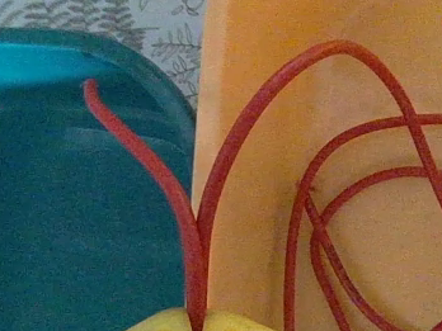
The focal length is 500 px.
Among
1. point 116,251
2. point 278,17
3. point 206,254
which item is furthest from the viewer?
point 116,251

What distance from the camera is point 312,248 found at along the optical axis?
0.17m

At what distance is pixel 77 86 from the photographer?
0.18 meters

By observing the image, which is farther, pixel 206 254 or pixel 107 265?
pixel 107 265

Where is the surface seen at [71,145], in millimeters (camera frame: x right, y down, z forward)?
(-62, -8, 202)

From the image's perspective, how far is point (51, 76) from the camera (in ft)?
0.57

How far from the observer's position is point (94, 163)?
0.650 feet

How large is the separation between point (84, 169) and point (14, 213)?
0.04m

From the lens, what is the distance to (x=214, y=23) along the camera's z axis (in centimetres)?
11.6

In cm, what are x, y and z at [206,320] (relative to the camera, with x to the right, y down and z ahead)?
(-0.3, 2.6, 8.5)

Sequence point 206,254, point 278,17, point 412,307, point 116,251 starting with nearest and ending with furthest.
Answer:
point 206,254 < point 278,17 < point 412,307 < point 116,251

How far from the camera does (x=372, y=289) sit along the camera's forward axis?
165 mm

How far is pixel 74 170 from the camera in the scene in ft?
0.66

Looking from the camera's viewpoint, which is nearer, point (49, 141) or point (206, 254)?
point (206, 254)

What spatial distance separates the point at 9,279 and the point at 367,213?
15.1 cm

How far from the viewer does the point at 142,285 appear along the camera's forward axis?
0.623 ft

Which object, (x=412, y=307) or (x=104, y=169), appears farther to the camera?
(x=104, y=169)

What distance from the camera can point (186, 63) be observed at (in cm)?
19.2

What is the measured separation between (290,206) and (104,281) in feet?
0.27

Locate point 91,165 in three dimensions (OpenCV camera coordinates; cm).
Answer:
(-5.2, 0.0, 19.8)

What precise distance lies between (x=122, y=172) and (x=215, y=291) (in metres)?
0.09

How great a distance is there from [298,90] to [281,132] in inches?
0.65

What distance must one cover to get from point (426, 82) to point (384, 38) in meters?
0.02
